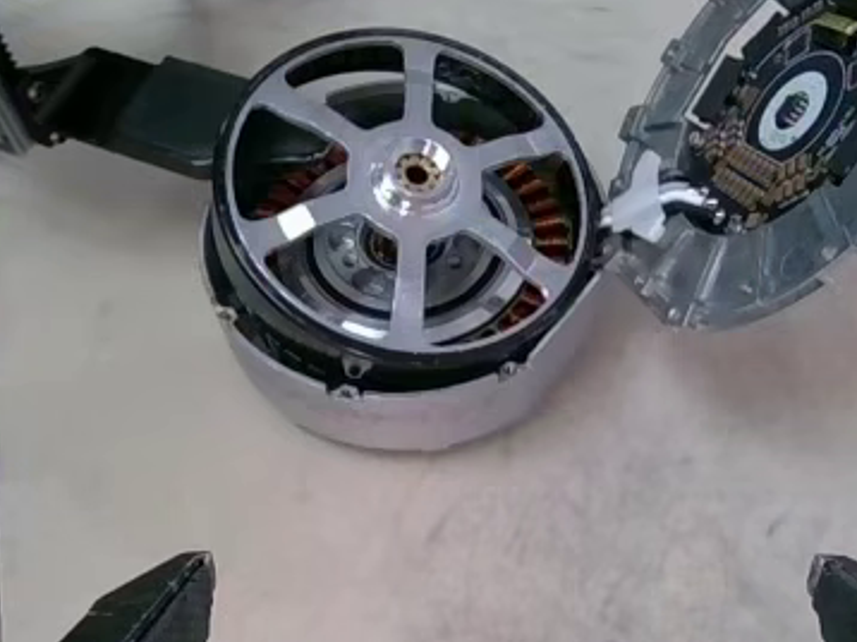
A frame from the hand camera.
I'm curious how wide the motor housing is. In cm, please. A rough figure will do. ~8 cm
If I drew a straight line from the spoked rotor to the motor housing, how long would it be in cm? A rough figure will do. ~5 cm
